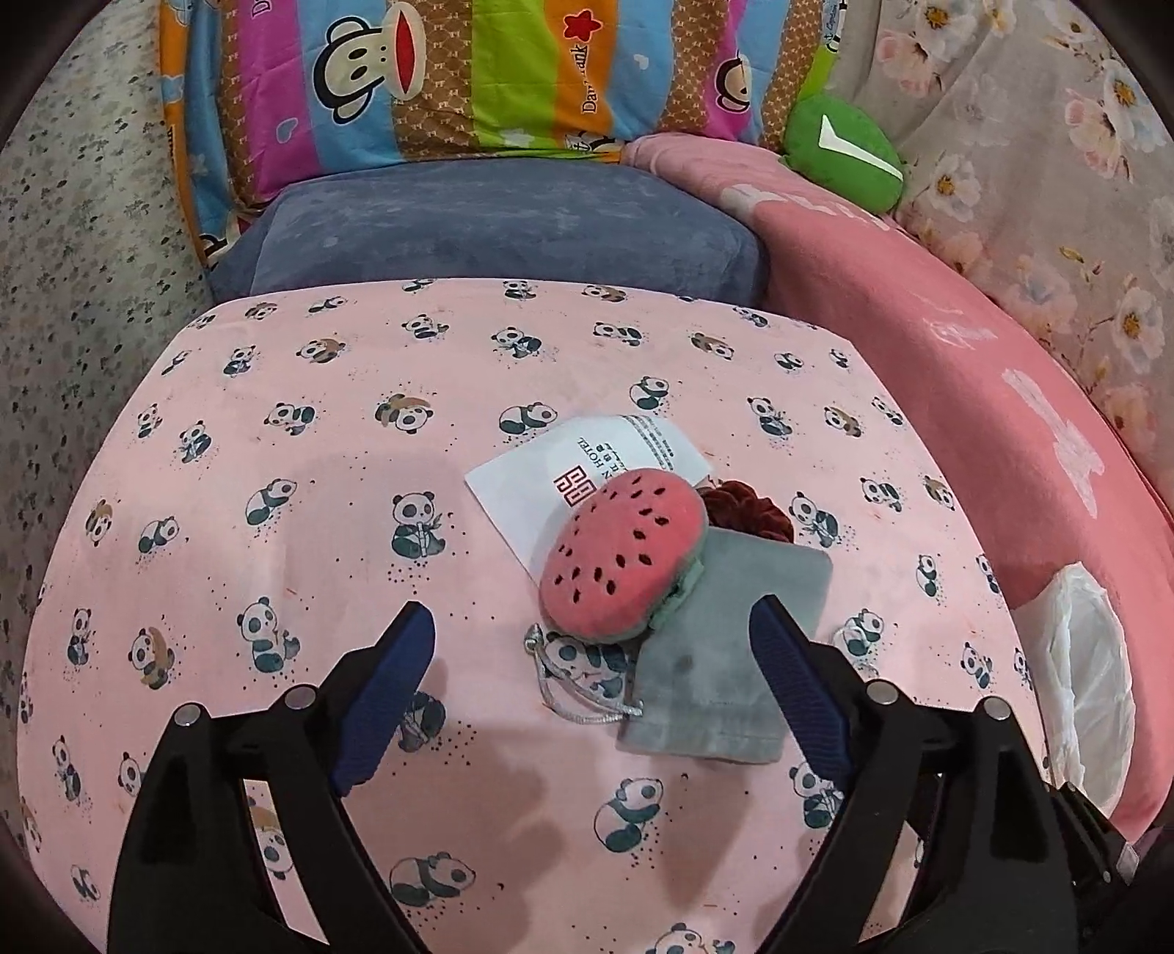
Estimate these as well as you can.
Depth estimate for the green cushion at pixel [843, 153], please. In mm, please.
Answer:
773 millimeters
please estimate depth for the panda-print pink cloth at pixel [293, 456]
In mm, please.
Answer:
211 millimeters
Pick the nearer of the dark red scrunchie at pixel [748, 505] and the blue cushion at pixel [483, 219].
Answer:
The dark red scrunchie
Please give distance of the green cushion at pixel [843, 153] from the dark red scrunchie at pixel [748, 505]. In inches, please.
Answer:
45.2 inches
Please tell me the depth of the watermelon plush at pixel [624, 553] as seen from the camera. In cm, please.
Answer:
15.7 centimeters
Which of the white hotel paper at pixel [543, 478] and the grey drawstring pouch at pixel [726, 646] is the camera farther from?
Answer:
The white hotel paper
